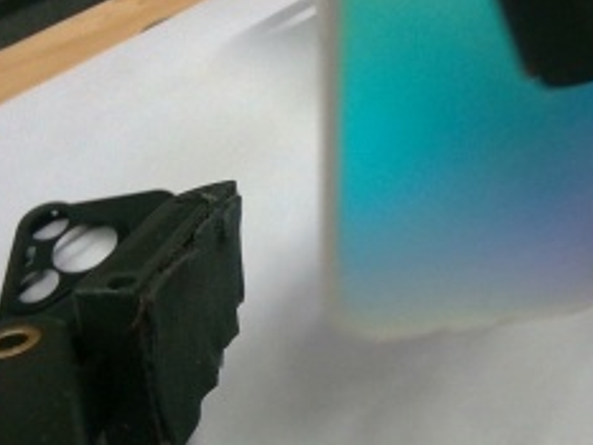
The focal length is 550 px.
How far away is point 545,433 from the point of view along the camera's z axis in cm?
20.1

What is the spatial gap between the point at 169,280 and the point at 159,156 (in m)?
0.261

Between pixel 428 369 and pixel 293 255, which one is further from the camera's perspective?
pixel 293 255

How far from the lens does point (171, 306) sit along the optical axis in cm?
7.6

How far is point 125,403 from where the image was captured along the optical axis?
0.072m

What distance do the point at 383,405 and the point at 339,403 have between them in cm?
1.7

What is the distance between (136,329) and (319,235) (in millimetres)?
207

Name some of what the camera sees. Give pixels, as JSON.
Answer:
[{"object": "case", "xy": [467, 151]}]

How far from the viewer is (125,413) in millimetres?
73

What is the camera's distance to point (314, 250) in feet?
0.882

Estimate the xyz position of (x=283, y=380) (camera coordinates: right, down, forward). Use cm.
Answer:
(-0.4, 6.4, 23.0)

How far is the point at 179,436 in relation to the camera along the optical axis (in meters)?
0.076

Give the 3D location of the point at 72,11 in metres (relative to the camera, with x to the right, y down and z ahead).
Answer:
(-0.649, -0.624, 1.716)

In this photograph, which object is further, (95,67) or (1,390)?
(95,67)

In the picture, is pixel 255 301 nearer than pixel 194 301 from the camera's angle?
No

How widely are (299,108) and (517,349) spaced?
0.631 ft

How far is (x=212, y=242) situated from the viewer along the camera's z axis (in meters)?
0.090

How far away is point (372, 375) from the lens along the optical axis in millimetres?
226
